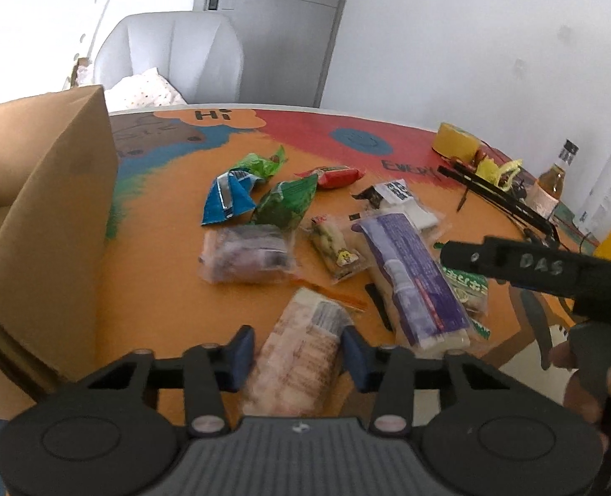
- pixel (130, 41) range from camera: 0.672 m
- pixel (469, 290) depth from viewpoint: 0.199 m
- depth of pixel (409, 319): 0.156 m
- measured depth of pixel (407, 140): 0.485 m
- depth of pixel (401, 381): 0.078 m
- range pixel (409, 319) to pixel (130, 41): 1.023 m
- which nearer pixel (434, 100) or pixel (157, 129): pixel (157, 129)
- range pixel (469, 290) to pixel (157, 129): 0.381 m
